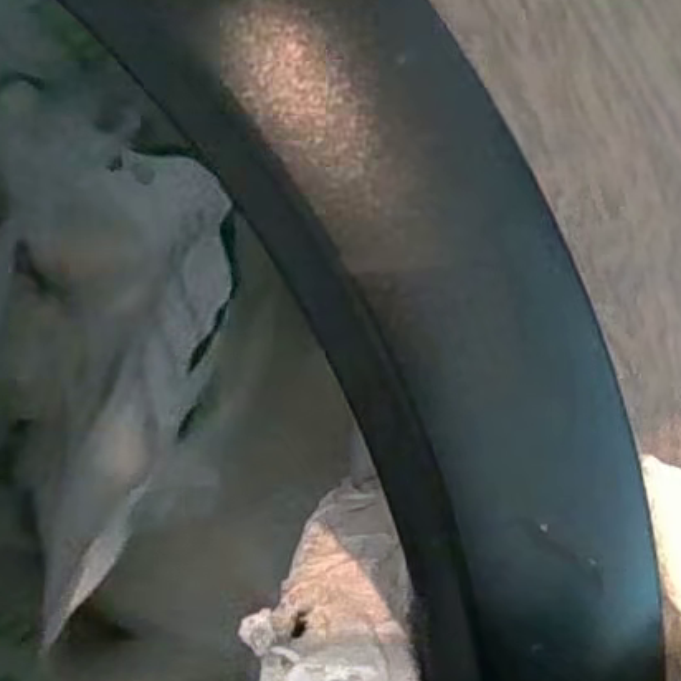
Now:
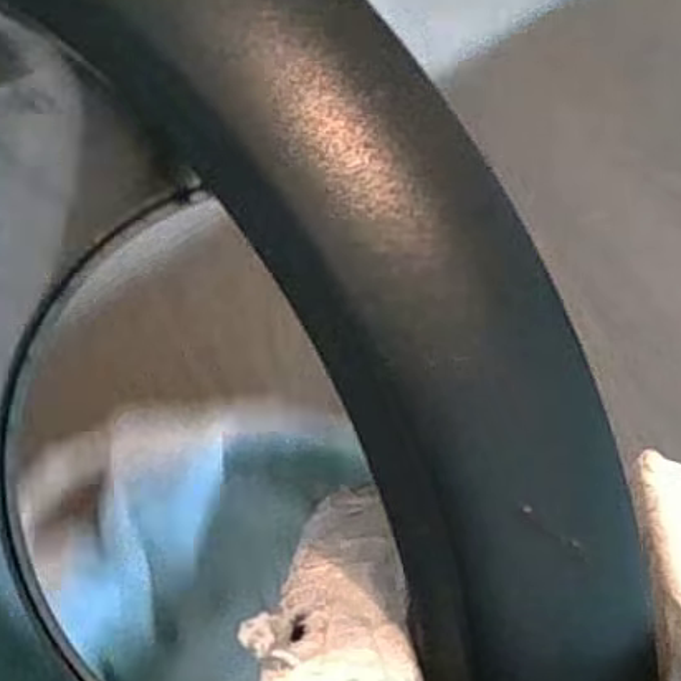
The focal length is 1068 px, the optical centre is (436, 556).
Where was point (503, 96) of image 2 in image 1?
out of view
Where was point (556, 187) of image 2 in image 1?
out of view
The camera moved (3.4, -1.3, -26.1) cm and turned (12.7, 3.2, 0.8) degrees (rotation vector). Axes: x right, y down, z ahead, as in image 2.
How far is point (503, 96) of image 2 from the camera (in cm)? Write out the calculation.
Match in image 1: out of view, so can't triangulate
Estimated depth ≈ 81.5 cm
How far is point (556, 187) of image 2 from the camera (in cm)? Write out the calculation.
Match in image 1: out of view, so can't triangulate
Estimated depth ≈ 83.8 cm
